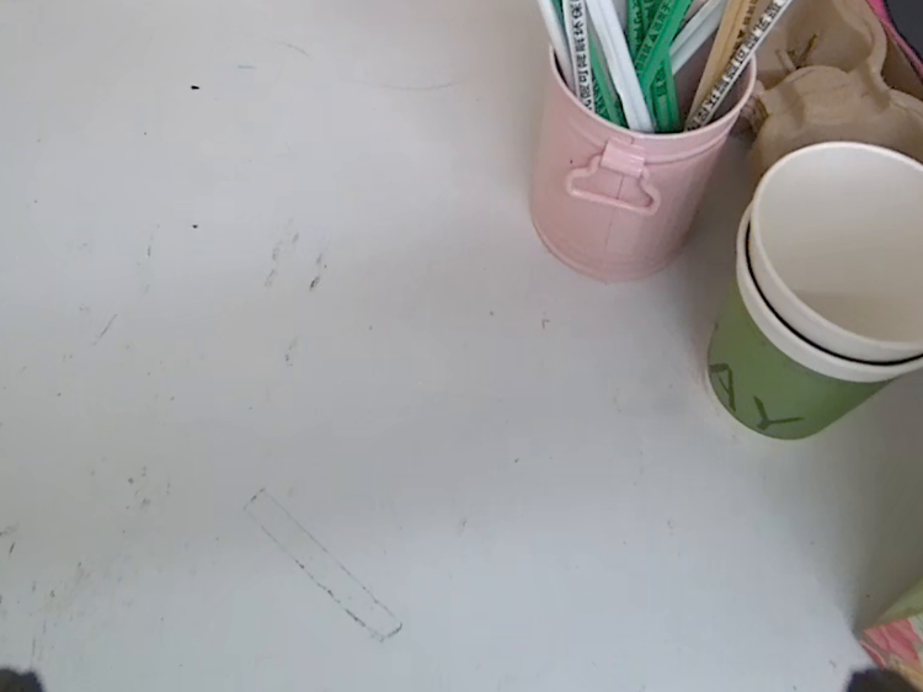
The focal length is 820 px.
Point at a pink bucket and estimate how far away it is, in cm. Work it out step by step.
Position in the image: (618, 185)
Endpoints: (534, 170), (710, 178)
Size in the image = √((710 − 534)² + (178 − 170)²) = 176 px
True size ≈ 8.6 cm
Distance from the camera = focal length × true size / size in the image = 820 × 8.6 / 176 = 40.1 cm
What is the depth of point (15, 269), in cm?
45.7
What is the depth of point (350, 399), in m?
0.417
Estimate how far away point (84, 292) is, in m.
0.449
